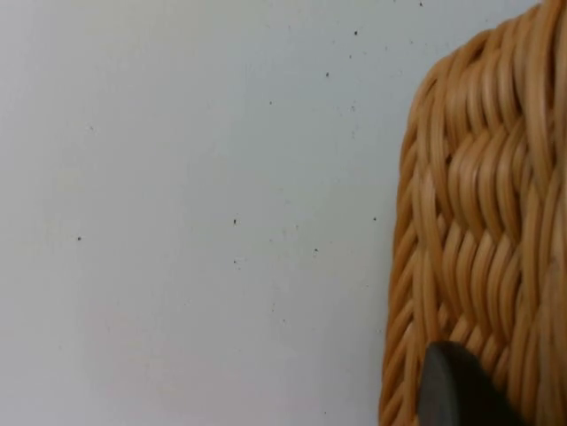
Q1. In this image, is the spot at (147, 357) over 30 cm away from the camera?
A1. no

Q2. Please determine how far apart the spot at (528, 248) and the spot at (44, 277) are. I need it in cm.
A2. 13.7 cm

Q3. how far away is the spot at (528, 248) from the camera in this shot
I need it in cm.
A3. 11.0 cm

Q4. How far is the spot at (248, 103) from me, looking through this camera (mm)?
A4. 200 mm

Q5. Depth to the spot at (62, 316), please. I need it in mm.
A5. 172 mm

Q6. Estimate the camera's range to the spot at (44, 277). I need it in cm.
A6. 16.9 cm

